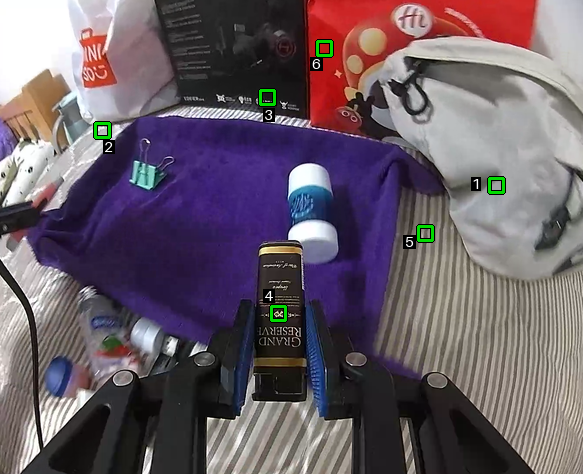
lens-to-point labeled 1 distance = 14.9 centimeters.
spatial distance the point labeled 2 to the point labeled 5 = 52.5 centimeters.
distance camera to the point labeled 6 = 22.5 centimeters.
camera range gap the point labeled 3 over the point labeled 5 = 9.4 centimeters.
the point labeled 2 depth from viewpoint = 37.2 centimeters.
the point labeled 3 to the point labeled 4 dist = 29.4 centimeters.
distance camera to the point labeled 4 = 11.7 centimeters.
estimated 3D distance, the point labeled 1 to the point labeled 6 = 20.7 centimeters.
